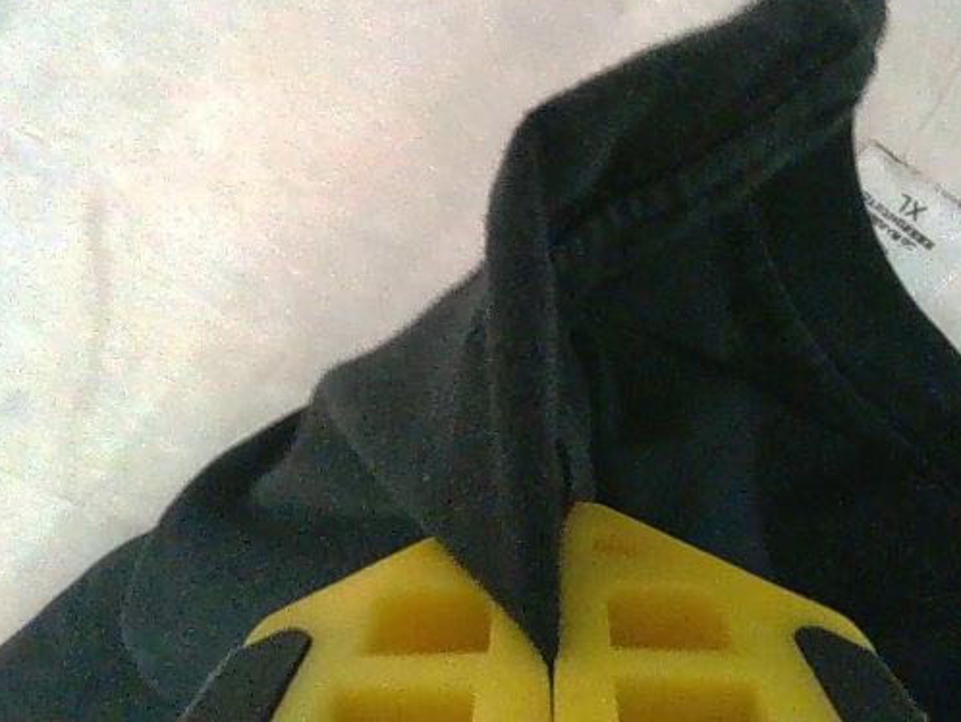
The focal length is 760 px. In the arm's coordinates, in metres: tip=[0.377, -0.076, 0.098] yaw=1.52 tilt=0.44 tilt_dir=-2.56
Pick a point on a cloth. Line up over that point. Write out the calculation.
Cloth: at (686, 344)
Where the gripper would land: (641, 383)
Offset right in the picture ≈ 0.010 m
Offset up in the picture ≈ 0.008 m
Picture right, in the arm's axes = (cos(yaw), sin(yaw)) = (cos(1.52), sin(1.52)) = (0.051, 0.999)
Picture up, in the arm's axes = (-sin(yaw), cos(yaw)) = (-0.999, 0.051)
Move = offset right * picture right + offset up * picture up = 0.010 * (0.051, 0.999) + 0.008 * (-0.999, 0.051) = (-0.007, 0.010) m
Goal = tip + move = (0.377, -0.076) + (-0.007, 0.010) = (0.370, -0.066) m
Length of the move = sqrt((-0.007)^2 + 0.010^2) = 0.012 m
Lined up already (within 0.02 m)? 0.012 < 0.02, so yes
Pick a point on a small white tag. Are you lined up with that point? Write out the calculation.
Small white tag: at (929, 230)
Where the gripper would land: (641, 383)
Offset right in the picture ≈ 0.058 m
Offset up in the picture ≈ 0.033 m
Picture right, in the arm's axes = (cos(yaw), sin(yaw)) = (cos(1.52), sin(1.52)) = (0.051, 0.999)
Picture up, in the arm's axes = (-sin(yaw), cos(yaw)) = (-0.999, 0.051)
Move = offset right * picture right + offset up * picture up = 0.058 * (0.051, 0.999) + 0.033 * (-0.999, 0.051) = (-0.030, 0.060) m
Goal = tip + move = (0.377, -0.076) + (-0.030, 0.060) = (0.347, -0.016) m
Length of the move = sqrt((-0.030)^2 + 0.060^2) = 0.067 m
Lined up (within 0.02 m)? 0.067 >= 0.02, so no
